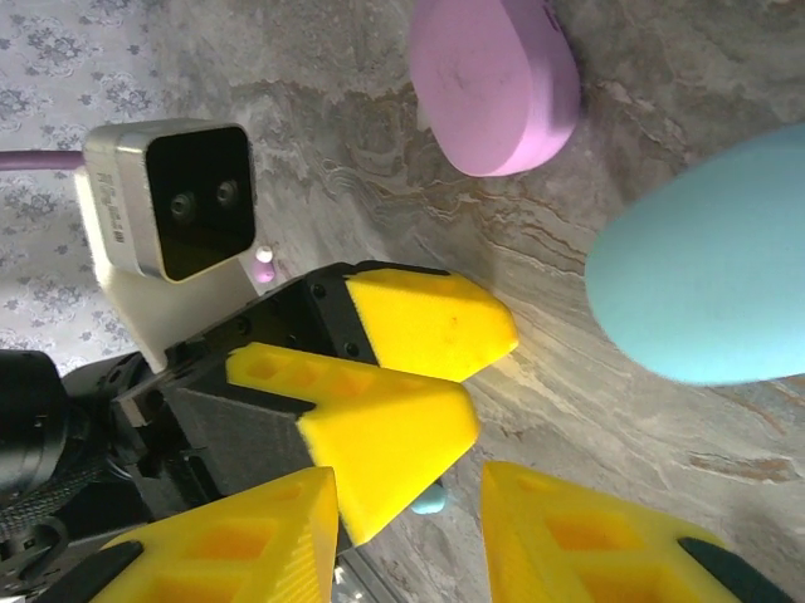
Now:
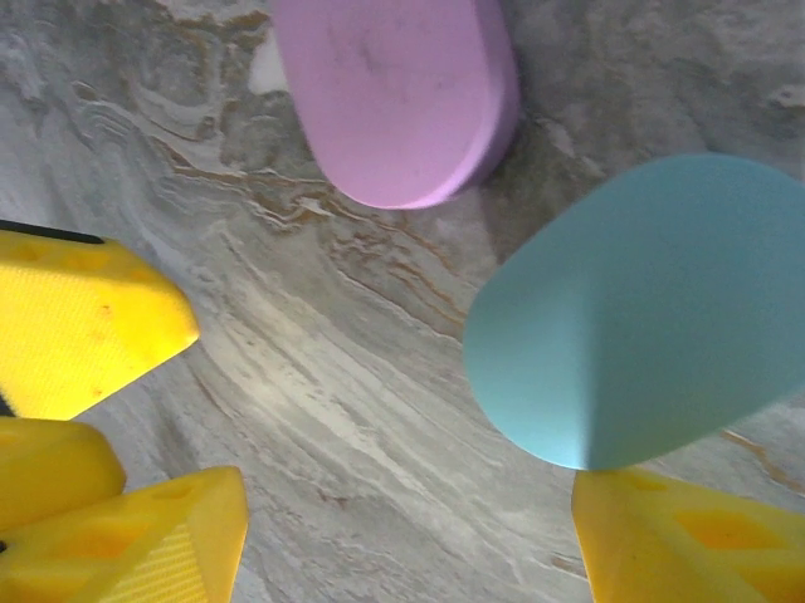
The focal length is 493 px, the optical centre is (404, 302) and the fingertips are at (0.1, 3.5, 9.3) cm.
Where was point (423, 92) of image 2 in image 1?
[492, 89]
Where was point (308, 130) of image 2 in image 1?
[438, 139]
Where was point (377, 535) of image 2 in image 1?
[549, 461]
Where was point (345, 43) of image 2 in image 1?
[446, 76]
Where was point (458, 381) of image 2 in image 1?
[585, 308]
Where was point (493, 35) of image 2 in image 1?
[534, 38]
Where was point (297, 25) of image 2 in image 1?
[422, 76]
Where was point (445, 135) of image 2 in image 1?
[511, 113]
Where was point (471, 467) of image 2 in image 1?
[608, 382]
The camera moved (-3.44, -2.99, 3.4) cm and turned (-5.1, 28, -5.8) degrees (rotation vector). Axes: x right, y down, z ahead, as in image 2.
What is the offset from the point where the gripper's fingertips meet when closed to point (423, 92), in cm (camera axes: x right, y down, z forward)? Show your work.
Match in image 1: (492, 89)
Lens distortion: small
With the camera's turn undone = (492, 89) rotated by (5.1, -28, 5.8) degrees = (269, 26)
Disparity in x = 269 - 423 = -154 px
Pixels from centre = 269 - 404 = -135 px
Depth = (focal length * move right - pixels from centre * move ahead) / disparity = (493 * (-3.44) - (-135) * 3.4) / (-154) = (-1695.92 - (-459)) / (-154) = -1236.92 / (-154) = 8.0 cm
Right of the camera = (x - centre x) * depth / focal length = (423 - 404) * 8.0 / 493 = 0.3 cm
Down from the camera = (y - centre y) * depth / focal length = (92 - 302) * 8.0 / 493 = -3.4 cm
From the fingertips = (right, down, depth) - fingertips = (0.3, -3.4, 8.0) - (0.1, 3.5, 9.3) = (0.2, -6.9, -1.3) cm
Is that point where the fingertips would close? no
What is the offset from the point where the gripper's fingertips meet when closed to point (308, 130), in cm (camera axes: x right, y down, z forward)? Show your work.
Match in image 1: (438, 139)
Lens distortion: small
With the camera's turn undone = (438, 139) rotated by (5.1, -28, 5.8) degrees = (203, 63)
Disparity in x = 203 - 308 = -105 px
Pixels from centre = 203 - 404 = -201 px
Depth = (focal length * move right - pixels from centre * move ahead) / disparity = (493 * (-3.44) - (-201) * 3.4) / (-105) = (-1695.92 - (-683.4)) / (-105) = -1012.52 / (-105) = 9.6 cm
Right of the camera = (x - centre x) * depth / focal length = (308 - 404) * 9.6 / 493 = -1.9 cm
Down from the camera = (y - centre y) * depth / focal length = (130 - 302) * 9.6 / 493 = -3.3 cm
From the fingertips = (right, down, depth) - fingertips = (-1.9, -3.3, 9.6) - (0.1, 3.5, 9.3) = (-2.0, -6.8, 0.3) cm
Is that point where the fingertips would close? no
